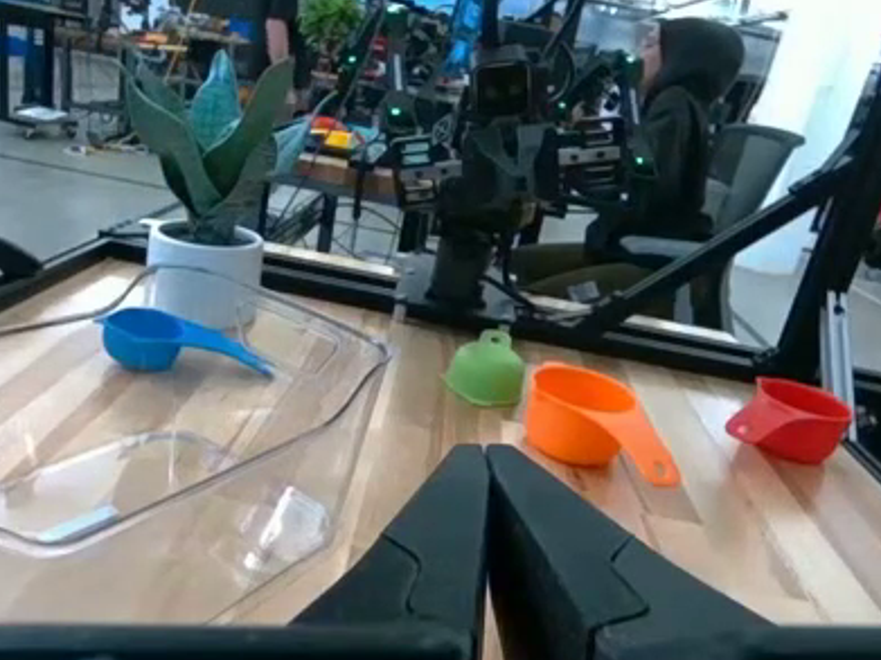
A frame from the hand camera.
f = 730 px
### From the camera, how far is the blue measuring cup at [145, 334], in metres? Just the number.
0.558

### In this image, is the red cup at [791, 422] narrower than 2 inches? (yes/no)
No

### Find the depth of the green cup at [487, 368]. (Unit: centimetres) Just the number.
60.6

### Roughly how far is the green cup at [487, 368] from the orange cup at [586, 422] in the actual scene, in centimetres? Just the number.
11.7

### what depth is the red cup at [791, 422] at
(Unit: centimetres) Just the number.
58.4

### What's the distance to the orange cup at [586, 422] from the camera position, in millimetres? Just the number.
513

